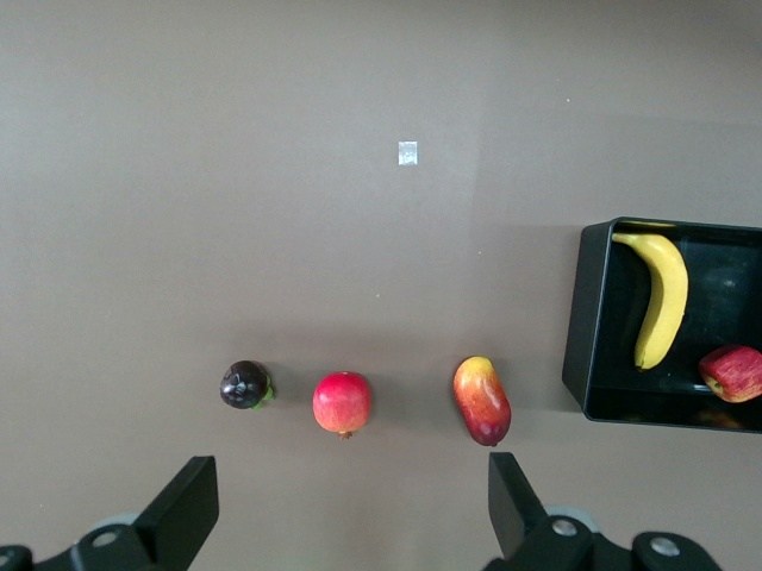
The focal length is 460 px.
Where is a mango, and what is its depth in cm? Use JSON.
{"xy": [481, 399], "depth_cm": 59.6}
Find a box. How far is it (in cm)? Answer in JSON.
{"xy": [578, 322], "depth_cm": 59.1}
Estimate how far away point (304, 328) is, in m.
0.63
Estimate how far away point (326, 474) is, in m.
0.67
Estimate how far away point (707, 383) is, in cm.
60.9
